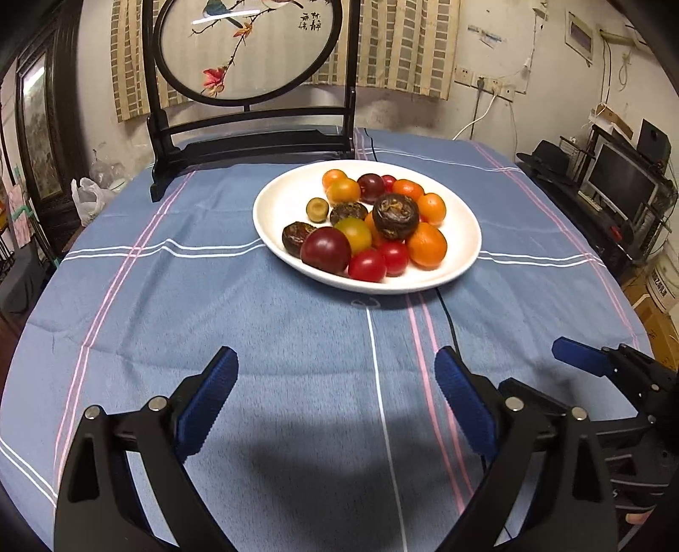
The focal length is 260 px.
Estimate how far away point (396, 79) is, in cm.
71.1
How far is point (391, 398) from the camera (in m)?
0.170
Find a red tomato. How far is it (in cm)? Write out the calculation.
Location: (394, 252)
Endpoints: (389, 241), (401, 274)
Size in pixels = sqrt((401 - 389)^2 + (274 - 241)^2) = 35 px
Physical size ≈ 3.1 cm
Depth = focal length * physical size / size in pixels = 260 * 3.1 / 35 = 23.0 cm
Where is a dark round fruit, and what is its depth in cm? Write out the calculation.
Location: (326, 250)
Endpoints: (305, 240), (350, 258)
Size in pixels = sqrt((350 - 305)^2 + (258 - 240)^2) = 48 px
Physical size ≈ 3.9 cm
Depth = focal length * physical size / size in pixels = 260 * 3.9 / 48 = 21.1 cm
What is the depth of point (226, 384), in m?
0.095
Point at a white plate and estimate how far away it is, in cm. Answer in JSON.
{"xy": [284, 198], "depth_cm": 31.2}
